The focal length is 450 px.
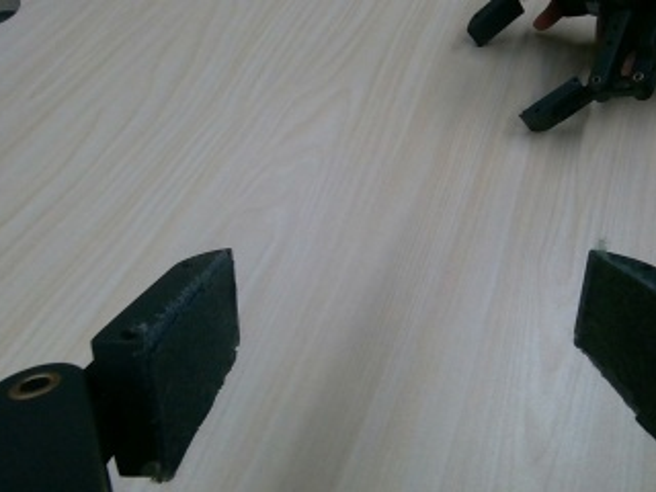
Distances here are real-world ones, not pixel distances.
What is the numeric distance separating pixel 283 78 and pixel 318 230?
0.13m

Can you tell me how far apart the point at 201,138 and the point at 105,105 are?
7.2cm

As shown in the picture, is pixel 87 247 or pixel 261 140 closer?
pixel 87 247

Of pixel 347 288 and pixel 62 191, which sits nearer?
pixel 347 288

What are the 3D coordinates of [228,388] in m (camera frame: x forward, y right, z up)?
(0.214, -0.046, -0.067)

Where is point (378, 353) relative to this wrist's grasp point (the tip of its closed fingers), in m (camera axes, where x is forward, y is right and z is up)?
(0.108, 0.005, -0.046)

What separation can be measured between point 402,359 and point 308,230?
0.09m

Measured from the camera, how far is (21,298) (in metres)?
0.24

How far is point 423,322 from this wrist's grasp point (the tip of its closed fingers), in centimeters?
12.4

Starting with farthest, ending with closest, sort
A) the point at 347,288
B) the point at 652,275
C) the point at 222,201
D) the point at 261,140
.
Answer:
the point at 261,140 → the point at 222,201 → the point at 347,288 → the point at 652,275

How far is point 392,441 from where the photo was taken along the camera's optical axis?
7.89 inches

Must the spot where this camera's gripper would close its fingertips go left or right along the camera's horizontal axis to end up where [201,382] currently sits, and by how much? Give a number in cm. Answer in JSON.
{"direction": "left", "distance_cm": 4.2}

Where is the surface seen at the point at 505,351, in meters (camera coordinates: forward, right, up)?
(0.219, 0.091, -0.054)

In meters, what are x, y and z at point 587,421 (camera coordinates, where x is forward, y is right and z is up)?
(0.202, 0.124, -0.084)

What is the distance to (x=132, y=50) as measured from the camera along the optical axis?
334mm

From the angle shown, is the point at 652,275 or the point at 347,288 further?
the point at 347,288

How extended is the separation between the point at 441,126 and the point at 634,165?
132mm

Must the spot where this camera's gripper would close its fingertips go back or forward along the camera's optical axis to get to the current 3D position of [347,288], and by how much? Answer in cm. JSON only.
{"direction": "forward", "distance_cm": 12.6}

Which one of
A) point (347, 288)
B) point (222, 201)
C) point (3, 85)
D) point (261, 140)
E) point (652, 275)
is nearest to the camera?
point (652, 275)

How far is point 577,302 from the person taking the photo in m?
0.23

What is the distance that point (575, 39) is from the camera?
34.2 centimetres

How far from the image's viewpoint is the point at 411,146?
0.29 metres

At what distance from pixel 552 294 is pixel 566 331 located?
0.070 ft

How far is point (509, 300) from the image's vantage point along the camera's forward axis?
0.23 metres

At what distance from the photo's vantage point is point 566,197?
0.27m

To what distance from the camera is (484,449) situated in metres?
0.20

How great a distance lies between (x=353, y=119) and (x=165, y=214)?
0.438ft
